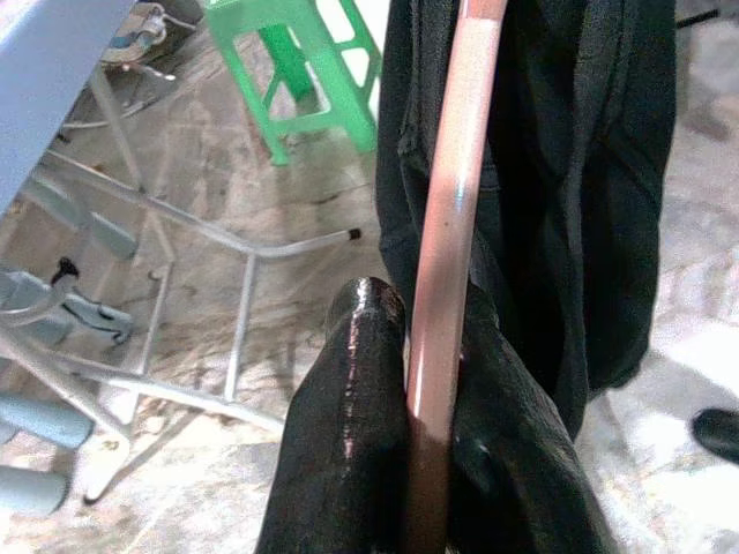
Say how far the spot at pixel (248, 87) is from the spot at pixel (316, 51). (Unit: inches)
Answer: I'd say 8.3 in.
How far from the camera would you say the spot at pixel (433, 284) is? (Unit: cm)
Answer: Close to 6.6 cm.
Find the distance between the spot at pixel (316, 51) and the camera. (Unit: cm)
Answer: Looks like 104.6 cm.
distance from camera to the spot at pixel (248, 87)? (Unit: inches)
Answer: The depth is 45.3 in.
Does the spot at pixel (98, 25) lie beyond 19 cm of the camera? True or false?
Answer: True.
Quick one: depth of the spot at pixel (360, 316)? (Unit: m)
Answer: It's 0.075 m away.
